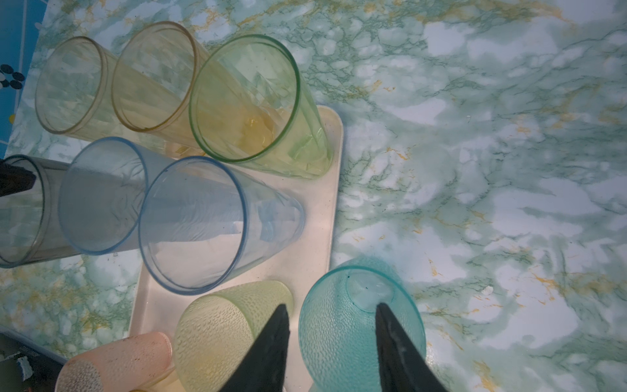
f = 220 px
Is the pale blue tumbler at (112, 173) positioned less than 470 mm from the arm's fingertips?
yes
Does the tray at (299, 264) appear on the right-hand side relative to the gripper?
no
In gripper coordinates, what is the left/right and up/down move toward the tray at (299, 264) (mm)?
It's 33 mm to the left and 104 mm down.
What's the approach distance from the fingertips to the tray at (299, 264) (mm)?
Around 138 mm to go.
